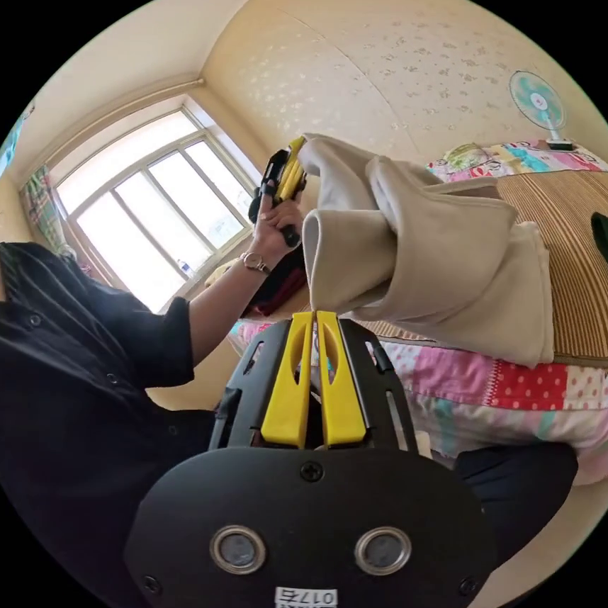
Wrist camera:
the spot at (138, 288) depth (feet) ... 5
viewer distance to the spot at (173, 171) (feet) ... 5
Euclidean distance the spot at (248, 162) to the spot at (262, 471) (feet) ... 8
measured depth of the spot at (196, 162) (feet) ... 5
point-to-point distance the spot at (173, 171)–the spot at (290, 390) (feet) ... 8
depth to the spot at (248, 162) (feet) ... 6
